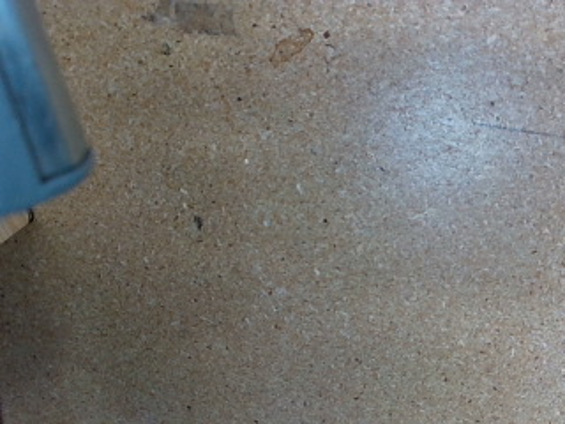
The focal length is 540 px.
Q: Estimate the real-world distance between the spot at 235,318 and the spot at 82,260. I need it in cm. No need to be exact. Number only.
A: 8
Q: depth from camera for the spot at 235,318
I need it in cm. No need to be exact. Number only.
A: 27
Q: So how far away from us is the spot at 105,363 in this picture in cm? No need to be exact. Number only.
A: 30
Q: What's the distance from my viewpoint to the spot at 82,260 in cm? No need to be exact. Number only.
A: 27
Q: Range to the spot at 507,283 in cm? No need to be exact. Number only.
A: 23
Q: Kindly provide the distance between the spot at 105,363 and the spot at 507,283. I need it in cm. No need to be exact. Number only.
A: 21
